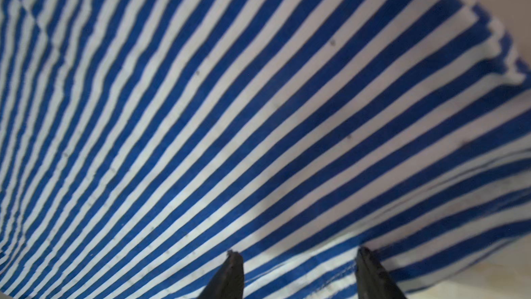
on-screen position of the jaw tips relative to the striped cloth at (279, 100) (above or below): below
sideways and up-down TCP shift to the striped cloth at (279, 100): left 0.6 centimetres / up 5.9 centimetres
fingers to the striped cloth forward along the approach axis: 2.0 centimetres
